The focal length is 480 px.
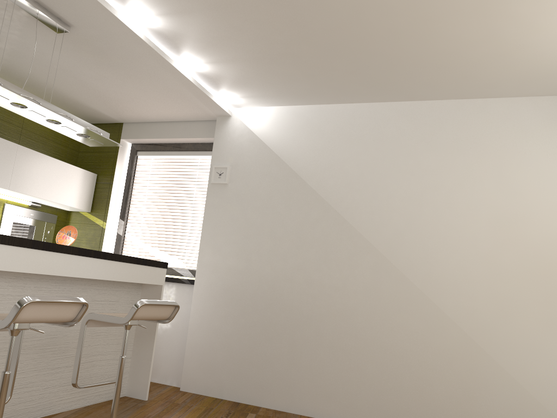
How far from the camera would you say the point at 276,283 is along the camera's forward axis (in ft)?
14.2

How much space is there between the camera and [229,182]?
4699 millimetres

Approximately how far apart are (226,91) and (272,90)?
450mm

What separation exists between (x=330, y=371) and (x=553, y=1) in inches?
120

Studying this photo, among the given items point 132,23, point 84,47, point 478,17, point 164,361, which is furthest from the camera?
point 164,361

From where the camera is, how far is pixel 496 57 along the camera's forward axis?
3366 millimetres

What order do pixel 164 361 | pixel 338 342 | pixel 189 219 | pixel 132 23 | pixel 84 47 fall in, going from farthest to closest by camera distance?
1. pixel 189 219
2. pixel 164 361
3. pixel 338 342
4. pixel 84 47
5. pixel 132 23

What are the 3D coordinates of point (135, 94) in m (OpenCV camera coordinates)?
(-1.35, -1.08, 4.56)

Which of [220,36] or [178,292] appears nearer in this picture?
[220,36]

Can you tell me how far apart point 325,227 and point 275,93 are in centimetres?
130

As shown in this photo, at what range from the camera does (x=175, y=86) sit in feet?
13.9

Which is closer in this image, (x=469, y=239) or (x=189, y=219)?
(x=469, y=239)

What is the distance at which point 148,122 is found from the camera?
5327 mm

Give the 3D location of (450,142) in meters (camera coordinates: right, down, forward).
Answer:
(1.44, -0.56, 4.05)

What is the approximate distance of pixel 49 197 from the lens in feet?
15.7

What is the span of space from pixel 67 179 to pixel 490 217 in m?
4.07

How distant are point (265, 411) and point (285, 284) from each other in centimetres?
106

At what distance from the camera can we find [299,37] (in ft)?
11.1

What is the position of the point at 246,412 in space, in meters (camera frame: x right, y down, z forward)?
(-0.26, 1.66, 3.93)

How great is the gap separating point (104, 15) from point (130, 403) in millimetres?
2885

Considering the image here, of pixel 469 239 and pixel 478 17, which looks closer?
pixel 478 17

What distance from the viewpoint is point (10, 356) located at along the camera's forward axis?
88.5 inches

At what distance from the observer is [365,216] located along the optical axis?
417 centimetres
